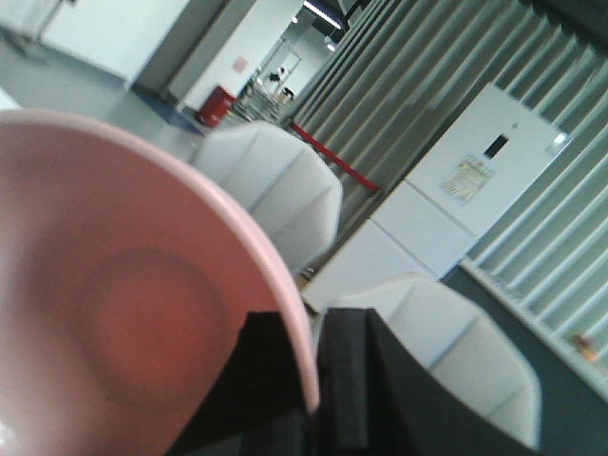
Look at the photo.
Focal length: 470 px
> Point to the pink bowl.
[114, 314]
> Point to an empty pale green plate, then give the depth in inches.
I can't find the empty pale green plate in this picture.
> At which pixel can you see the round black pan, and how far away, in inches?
No round black pan in view, so I can't say.
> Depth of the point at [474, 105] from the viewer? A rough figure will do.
The point at [474, 105] sits about 111 inches away.
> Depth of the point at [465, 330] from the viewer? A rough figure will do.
The camera is 39 inches from the point at [465, 330].
